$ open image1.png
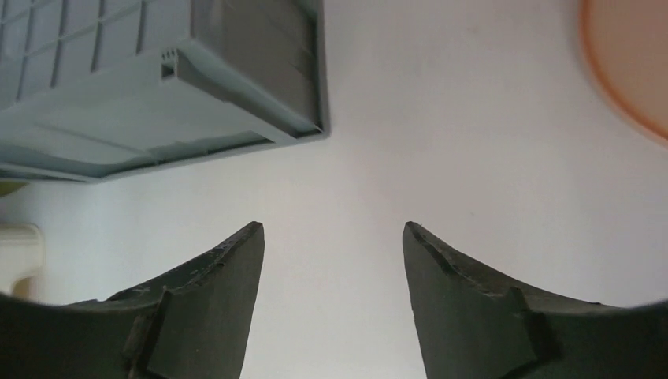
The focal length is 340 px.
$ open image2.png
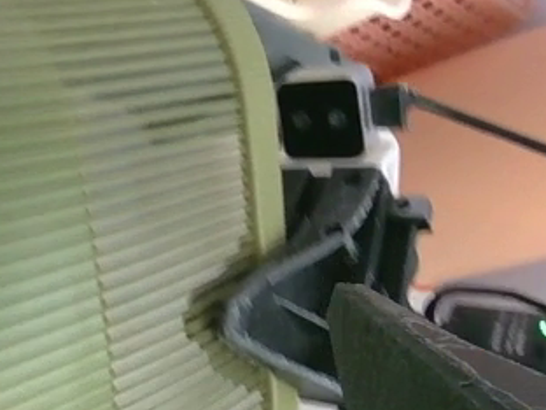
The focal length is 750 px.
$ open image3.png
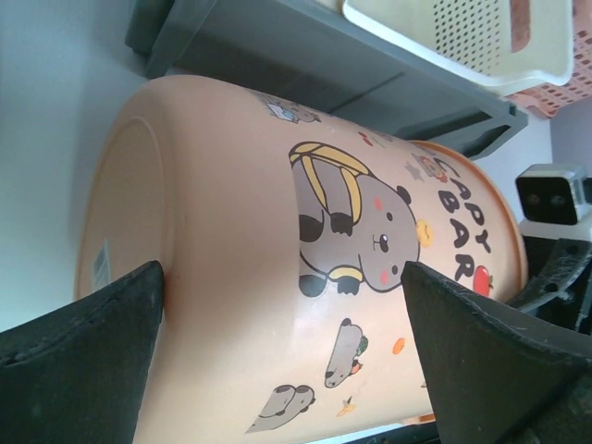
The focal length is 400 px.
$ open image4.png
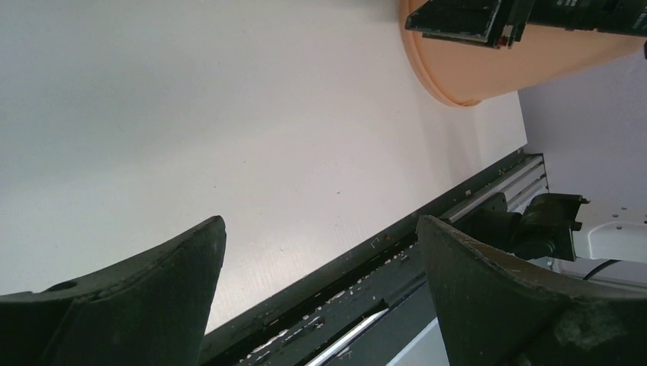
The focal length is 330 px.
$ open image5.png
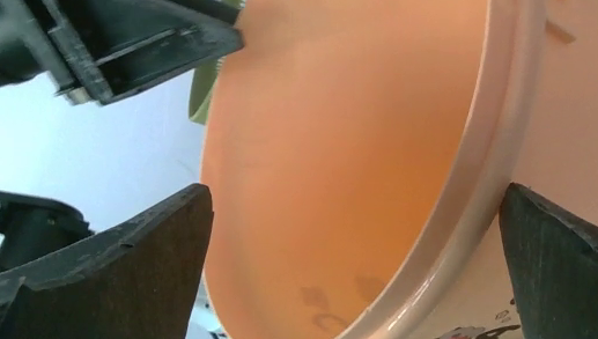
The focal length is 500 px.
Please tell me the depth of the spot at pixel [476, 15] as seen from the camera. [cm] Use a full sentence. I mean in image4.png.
Relative to the camera, the spot at pixel [476, 15] sits at a depth of 28.1 centimetres.
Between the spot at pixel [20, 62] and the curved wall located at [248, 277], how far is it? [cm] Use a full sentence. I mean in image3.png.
In the real scene, the curved wall located at [248, 277] and the spot at pixel [20, 62] are separated by 31.5 centimetres, point to point.
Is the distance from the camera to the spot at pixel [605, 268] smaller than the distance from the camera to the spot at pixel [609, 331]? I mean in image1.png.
no
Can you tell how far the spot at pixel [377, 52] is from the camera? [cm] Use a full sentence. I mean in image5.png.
The distance between the lens and the spot at pixel [377, 52] is 28.2 centimetres.
